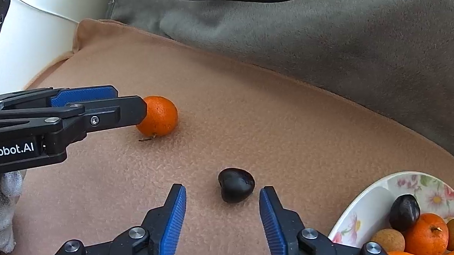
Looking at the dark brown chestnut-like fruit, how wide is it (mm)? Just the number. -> 23
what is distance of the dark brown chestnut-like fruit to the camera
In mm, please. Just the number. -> 141
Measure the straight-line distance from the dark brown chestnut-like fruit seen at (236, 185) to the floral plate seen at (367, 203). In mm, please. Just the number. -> 88
